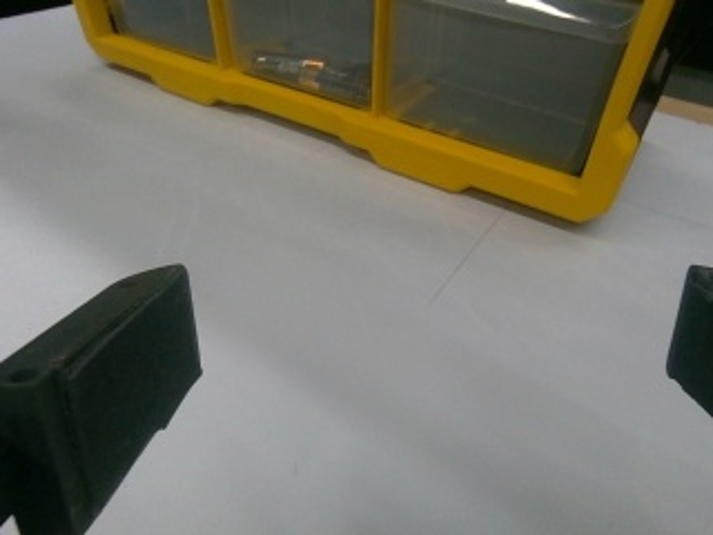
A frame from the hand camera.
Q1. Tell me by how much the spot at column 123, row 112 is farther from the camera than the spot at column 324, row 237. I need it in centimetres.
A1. The spot at column 123, row 112 is 9.9 centimetres farther back.

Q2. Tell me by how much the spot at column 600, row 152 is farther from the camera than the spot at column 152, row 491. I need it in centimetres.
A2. The spot at column 600, row 152 is 6.0 centimetres farther back.

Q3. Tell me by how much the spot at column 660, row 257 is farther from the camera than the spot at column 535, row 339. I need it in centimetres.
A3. The spot at column 660, row 257 is 3.7 centimetres farther back.

